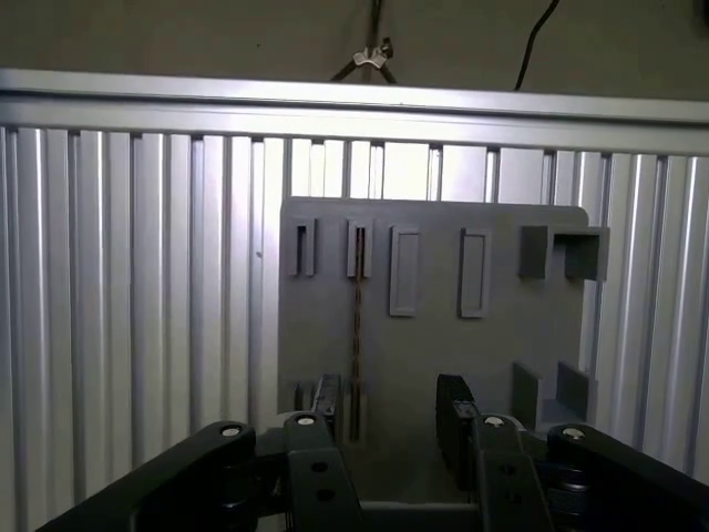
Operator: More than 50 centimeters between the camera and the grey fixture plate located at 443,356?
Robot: No.
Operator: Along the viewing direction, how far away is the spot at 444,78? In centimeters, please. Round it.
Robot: It's about 104 centimeters away.
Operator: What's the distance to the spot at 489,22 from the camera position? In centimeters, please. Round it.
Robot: About 104 centimeters from the camera.
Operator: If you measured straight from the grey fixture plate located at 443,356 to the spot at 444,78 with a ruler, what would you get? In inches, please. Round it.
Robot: roughly 36 inches
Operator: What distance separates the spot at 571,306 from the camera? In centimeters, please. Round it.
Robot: I'd say 30 centimeters.
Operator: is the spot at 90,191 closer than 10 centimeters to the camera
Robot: No.
